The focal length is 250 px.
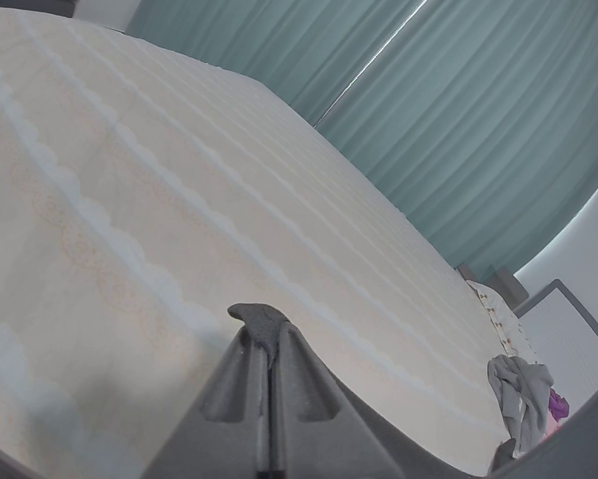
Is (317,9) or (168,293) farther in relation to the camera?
(317,9)

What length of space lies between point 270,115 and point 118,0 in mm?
1696

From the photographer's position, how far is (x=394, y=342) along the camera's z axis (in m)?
0.259

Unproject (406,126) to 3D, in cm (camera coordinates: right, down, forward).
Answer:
(61.1, -60.2, 122.2)

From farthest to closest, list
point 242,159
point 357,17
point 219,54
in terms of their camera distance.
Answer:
1. point 219,54
2. point 357,17
3. point 242,159

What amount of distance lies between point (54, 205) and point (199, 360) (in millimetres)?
111

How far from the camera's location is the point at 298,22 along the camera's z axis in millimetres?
1054

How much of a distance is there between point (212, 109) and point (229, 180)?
0.616 feet

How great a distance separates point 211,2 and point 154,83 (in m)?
1.522

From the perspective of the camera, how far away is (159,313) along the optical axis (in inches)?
4.33

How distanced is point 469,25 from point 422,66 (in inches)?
15.29

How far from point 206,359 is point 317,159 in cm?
56.2

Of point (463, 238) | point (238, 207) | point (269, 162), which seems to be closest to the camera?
point (238, 207)

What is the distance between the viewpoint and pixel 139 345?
0.094 m

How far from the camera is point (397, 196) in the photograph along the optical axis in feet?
4.635

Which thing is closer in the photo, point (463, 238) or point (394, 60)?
point (394, 60)

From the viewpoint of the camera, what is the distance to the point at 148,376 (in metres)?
0.089

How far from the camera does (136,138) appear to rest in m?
0.169

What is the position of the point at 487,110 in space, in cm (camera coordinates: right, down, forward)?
(107.9, -66.3, 108.3)

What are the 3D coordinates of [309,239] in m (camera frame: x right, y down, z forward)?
(0.012, 0.000, 0.274)

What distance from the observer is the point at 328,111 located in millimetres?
1260

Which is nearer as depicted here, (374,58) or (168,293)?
(168,293)

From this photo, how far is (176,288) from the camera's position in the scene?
0.411 feet
